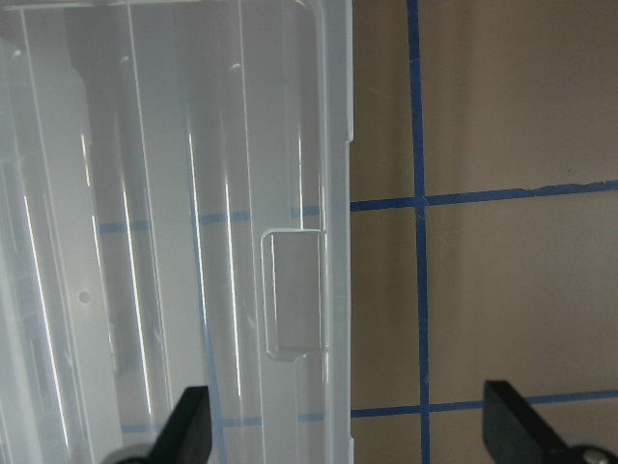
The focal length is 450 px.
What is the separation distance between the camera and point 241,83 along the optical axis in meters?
0.432

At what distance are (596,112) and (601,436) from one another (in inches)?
14.51

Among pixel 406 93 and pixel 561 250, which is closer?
pixel 406 93

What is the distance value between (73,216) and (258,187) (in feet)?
0.631

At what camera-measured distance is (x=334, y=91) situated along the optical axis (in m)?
0.245

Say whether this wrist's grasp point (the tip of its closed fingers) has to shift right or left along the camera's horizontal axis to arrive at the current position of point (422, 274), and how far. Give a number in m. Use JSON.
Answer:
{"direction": "right", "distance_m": 0.106}

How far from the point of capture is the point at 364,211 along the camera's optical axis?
0.460 metres

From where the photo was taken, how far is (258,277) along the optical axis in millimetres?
477

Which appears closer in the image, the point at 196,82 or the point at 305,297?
the point at 196,82

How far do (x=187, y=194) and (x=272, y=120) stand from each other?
114mm

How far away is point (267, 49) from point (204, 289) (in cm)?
25.1

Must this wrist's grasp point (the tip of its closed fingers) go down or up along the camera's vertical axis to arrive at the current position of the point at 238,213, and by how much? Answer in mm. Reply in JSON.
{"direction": "up", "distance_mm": 77}

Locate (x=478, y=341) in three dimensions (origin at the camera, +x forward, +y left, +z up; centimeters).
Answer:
(49.2, -18.3, -12.0)

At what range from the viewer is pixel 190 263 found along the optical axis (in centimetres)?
47.3

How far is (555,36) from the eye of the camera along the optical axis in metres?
0.420

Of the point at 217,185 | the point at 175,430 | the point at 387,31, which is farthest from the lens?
the point at 217,185

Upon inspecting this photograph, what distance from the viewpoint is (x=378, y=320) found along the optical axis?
48.7cm

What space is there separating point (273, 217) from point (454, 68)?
227 millimetres

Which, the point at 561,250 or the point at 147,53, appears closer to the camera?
the point at 147,53

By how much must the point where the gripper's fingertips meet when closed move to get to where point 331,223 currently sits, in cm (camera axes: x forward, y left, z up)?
(10.3, 0.0, 6.2)

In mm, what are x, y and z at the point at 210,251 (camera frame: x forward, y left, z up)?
(470, 106, -21)

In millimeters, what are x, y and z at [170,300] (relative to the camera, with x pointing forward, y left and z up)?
(483, 151, -73)

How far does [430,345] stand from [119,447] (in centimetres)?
37.9

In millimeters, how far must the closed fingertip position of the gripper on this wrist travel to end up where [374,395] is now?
375

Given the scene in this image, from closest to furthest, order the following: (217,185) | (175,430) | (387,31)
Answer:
(175,430) < (387,31) < (217,185)

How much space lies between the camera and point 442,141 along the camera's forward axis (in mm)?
443

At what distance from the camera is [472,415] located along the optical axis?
51.3 cm
